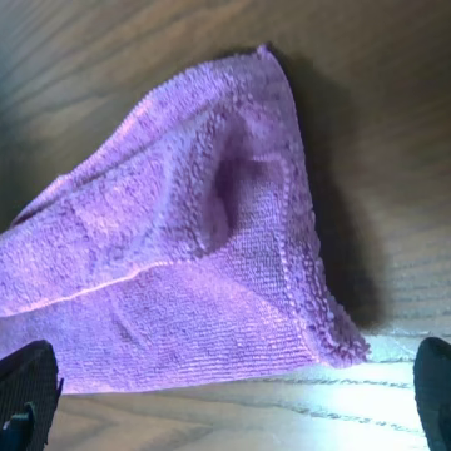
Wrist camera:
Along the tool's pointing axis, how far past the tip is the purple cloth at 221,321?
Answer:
6.9 cm
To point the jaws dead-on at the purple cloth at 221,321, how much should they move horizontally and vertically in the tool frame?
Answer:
Left: 0.4 cm, down: 3.9 cm
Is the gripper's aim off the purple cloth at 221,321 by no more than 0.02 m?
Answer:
No
